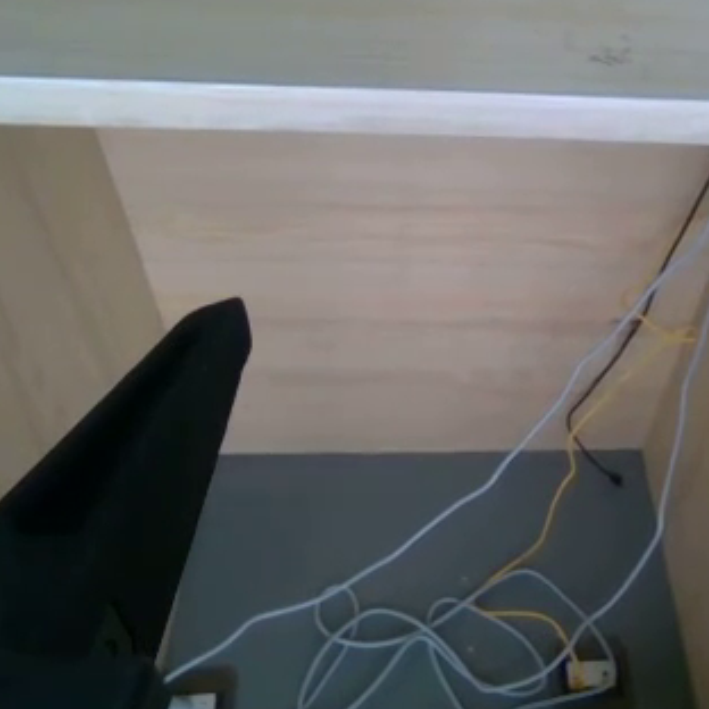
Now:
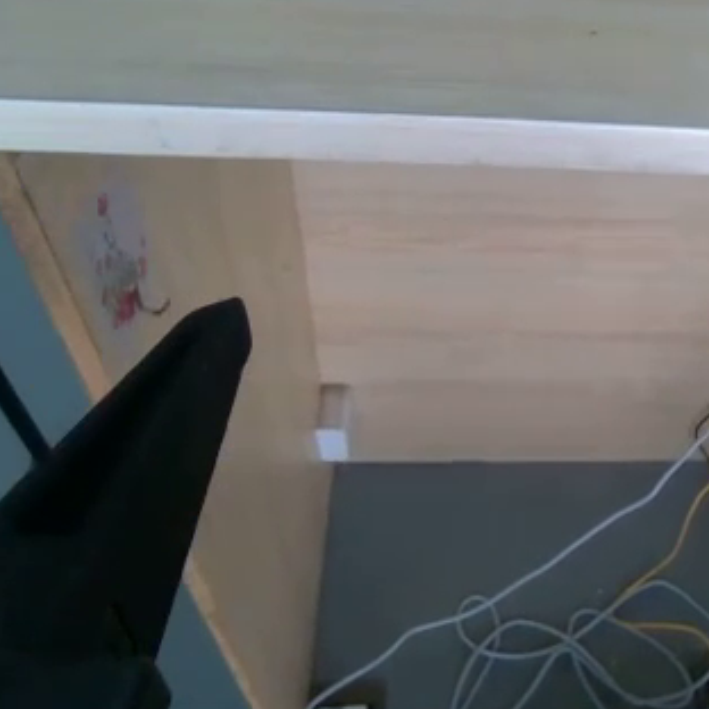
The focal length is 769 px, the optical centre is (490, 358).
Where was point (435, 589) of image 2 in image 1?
[297, 578]
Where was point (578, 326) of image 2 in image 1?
[422, 313]
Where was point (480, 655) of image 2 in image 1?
[334, 643]
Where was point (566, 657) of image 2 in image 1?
[421, 645]
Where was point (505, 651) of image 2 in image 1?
[361, 639]
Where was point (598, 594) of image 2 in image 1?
[460, 582]
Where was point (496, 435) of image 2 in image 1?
[366, 425]
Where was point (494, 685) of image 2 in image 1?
[345, 673]
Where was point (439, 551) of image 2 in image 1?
[306, 540]
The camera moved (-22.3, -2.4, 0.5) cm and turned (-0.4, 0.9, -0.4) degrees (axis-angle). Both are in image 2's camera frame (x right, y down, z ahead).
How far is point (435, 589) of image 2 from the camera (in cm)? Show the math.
Match in image 1: (297, 578)
Lens distortion: small
With the camera's turn undone = (297, 578) rotated by (0.4, -0.9, 0.4) degrees = (283, 572)
Shift in x = 283 - 435 = -152 px
Pixels from centre = 283 - 490 = -207 px
Depth = (focal length * move right - pixels from centre * move ahead) / shift = (769 * (-22.3) - (-207) * 0.5) / (-152) = (-17148.7 - (-103.5)) / (-152) = -17045.2 / (-152) = 112.1 cm
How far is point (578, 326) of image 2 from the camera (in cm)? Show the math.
Match in image 1: (422, 313)
Lens distortion: small
With the camera's turn undone = (422, 313) rotated by (0.4, -0.9, 0.4) degrees = (410, 307)
Shift in x = 410 - 578 = -168 px
Pixels from centre = 410 - 490 = -80 px
Depth = (focal length * move right - pixels from centre * move ahead) / shift = (769 * (-22.3) - (-80) * 0.5) / (-168) = (-17148.7 - (-40)) / (-168) = -17108.7 / (-168) = 101.8 cm
